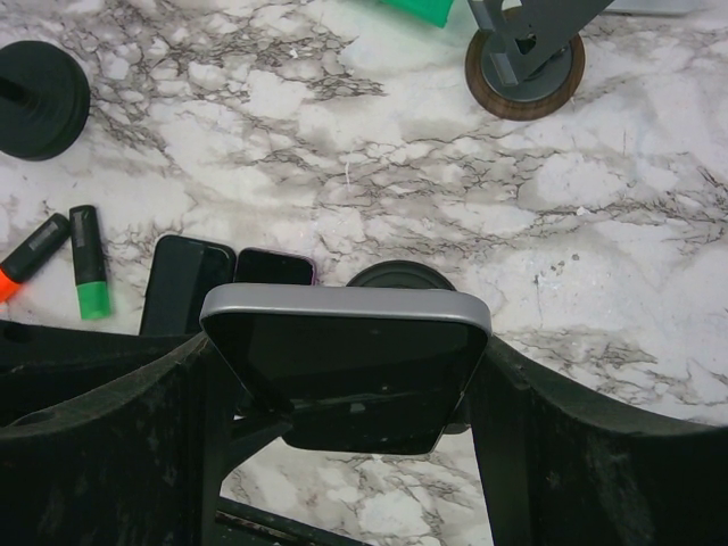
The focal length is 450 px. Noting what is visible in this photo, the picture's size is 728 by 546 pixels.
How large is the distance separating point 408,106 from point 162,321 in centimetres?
28.4

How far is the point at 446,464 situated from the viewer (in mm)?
366

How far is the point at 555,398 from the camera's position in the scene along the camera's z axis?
0.082m

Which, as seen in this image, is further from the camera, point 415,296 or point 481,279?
point 481,279

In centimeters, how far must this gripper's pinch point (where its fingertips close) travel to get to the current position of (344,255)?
23.6

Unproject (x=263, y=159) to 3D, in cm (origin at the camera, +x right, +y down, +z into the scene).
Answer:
(-9.2, -10.3, 39.4)

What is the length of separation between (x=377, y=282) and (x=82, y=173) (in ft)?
0.991

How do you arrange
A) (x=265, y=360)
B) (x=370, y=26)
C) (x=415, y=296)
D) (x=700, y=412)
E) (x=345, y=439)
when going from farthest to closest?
(x=370, y=26) → (x=700, y=412) → (x=345, y=439) → (x=265, y=360) → (x=415, y=296)

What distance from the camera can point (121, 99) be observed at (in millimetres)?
416

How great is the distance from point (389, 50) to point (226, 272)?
9.30 inches

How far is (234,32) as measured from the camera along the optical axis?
40.1 centimetres

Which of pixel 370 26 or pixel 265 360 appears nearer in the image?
pixel 265 360

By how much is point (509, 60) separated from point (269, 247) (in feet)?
0.782

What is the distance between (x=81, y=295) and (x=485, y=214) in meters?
0.364

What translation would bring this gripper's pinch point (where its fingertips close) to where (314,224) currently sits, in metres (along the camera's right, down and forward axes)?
(-0.040, -0.064, 0.237)

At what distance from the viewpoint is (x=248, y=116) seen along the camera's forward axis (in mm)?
397

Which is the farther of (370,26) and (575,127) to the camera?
(370,26)

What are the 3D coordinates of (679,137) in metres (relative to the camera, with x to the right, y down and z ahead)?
(0.246, -0.110, 0.347)

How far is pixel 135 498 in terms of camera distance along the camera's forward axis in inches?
3.14

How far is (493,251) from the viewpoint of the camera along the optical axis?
0.365 meters

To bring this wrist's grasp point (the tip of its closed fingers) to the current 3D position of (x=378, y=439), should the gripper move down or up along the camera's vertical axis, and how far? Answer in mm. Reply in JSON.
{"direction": "down", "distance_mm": 49}

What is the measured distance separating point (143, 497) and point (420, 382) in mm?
75

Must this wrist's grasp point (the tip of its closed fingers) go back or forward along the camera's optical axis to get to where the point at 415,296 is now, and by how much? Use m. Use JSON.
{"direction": "back", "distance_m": 0.050}

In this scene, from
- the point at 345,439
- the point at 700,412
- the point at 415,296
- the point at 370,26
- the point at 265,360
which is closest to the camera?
the point at 415,296

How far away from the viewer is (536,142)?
0.362 m

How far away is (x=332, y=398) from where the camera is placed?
0.146 m

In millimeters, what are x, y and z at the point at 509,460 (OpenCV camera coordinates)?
(31, 40, 97)
